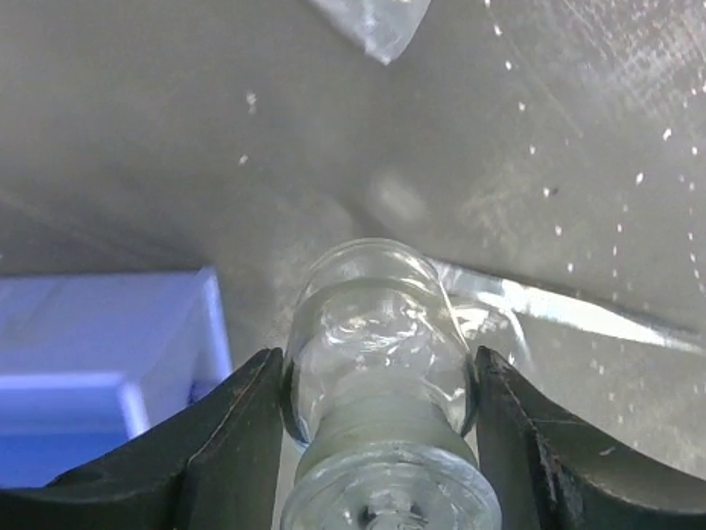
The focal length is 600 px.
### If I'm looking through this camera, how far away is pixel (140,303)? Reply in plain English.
Looking through the camera, pixel (140,303) is about 0.196 meters away.

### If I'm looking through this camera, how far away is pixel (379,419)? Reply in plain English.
Looking through the camera, pixel (379,419) is about 0.106 meters away.

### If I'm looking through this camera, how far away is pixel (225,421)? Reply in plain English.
Looking through the camera, pixel (225,421) is about 0.097 meters away.

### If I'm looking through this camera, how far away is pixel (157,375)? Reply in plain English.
Looking through the camera, pixel (157,375) is about 0.162 meters away.

